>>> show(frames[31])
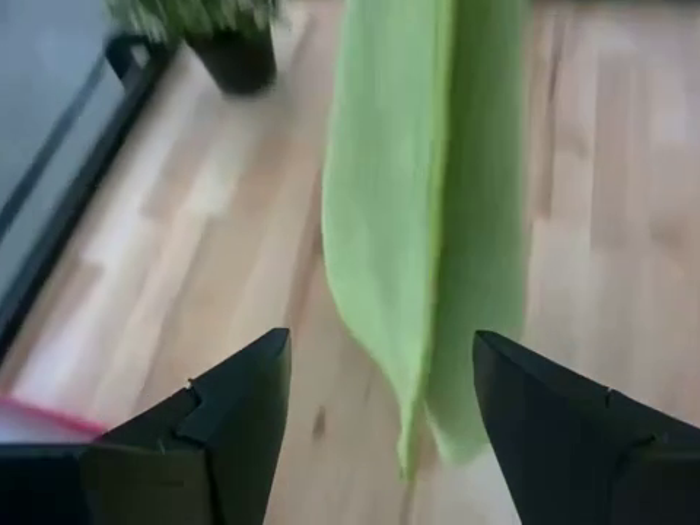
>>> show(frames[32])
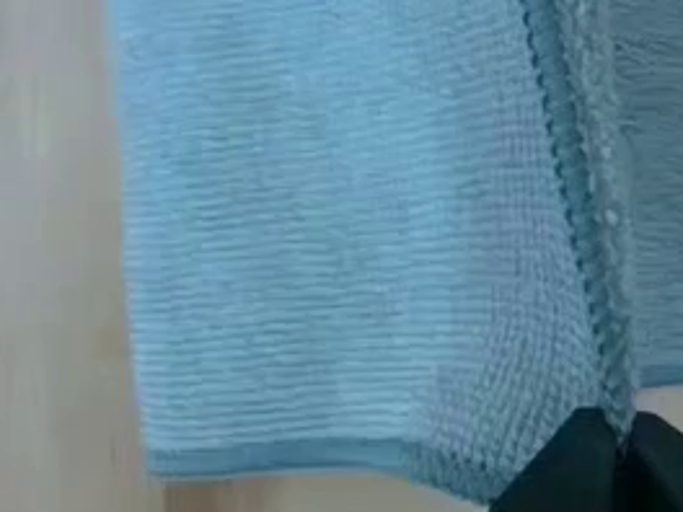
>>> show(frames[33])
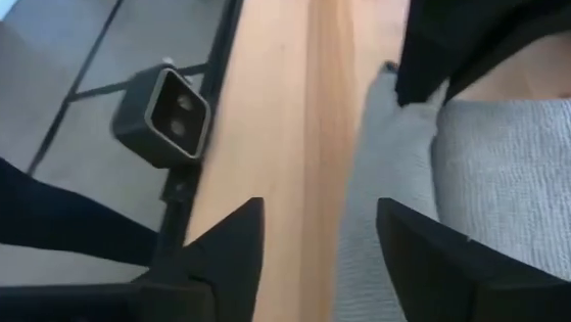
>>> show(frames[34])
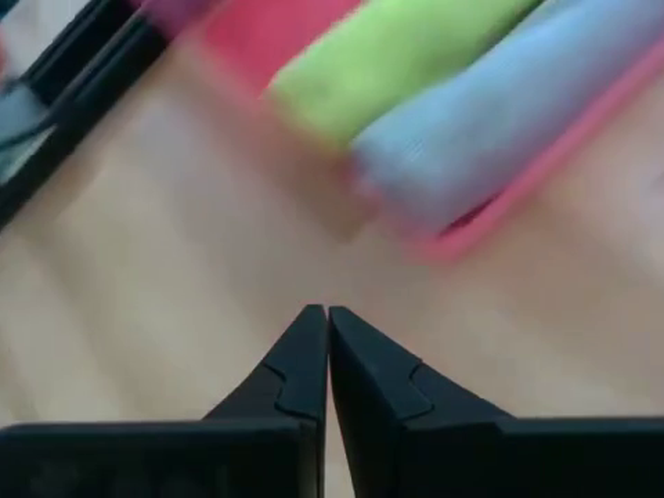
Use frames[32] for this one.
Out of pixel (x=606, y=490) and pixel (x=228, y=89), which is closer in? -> Pixel (x=606, y=490)
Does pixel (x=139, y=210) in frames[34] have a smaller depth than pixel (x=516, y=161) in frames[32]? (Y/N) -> N
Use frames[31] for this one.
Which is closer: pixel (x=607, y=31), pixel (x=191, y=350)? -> Pixel (x=191, y=350)
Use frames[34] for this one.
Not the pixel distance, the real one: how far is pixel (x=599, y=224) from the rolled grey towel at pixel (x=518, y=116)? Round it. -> 6 cm
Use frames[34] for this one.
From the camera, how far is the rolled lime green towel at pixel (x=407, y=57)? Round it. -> 21 cm
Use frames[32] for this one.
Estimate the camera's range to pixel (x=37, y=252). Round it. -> 18 cm
